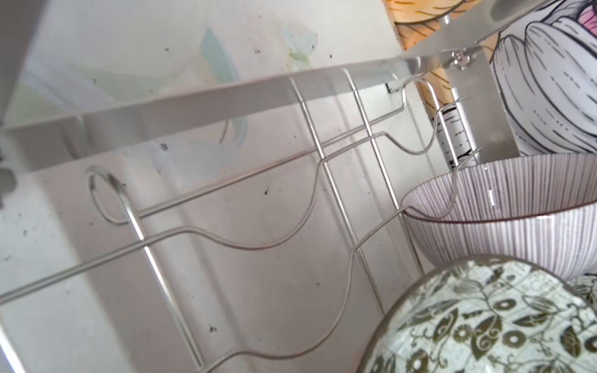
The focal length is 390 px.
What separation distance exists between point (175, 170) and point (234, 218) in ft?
0.104

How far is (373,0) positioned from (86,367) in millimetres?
304

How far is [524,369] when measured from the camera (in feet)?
0.426

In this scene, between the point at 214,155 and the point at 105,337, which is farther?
the point at 214,155

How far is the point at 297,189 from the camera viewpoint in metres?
0.210

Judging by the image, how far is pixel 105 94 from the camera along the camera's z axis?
0.161 m

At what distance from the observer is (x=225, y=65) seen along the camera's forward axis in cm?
20.3

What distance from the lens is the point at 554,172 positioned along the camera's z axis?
0.212 m

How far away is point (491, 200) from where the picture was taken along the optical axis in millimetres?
233

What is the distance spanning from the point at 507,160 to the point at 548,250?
0.101m

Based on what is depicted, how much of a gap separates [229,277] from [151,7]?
116 millimetres

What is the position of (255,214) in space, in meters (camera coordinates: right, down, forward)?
(-0.019, 0.014, 0.189)

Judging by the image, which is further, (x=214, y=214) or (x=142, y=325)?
(x=214, y=214)

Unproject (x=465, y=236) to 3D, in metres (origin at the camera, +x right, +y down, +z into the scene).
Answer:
(0.073, 0.021, 0.160)

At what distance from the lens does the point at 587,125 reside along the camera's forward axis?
0.958 ft

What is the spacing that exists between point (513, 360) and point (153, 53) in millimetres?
186

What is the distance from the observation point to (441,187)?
0.241m

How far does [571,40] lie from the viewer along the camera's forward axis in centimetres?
28.5

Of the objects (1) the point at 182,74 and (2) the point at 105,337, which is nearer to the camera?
(2) the point at 105,337

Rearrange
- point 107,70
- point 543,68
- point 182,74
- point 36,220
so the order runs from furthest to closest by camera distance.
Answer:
1. point 543,68
2. point 182,74
3. point 107,70
4. point 36,220

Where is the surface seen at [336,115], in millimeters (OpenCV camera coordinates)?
(26, -41, 250)

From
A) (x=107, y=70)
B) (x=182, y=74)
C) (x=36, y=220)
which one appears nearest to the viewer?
(x=36, y=220)
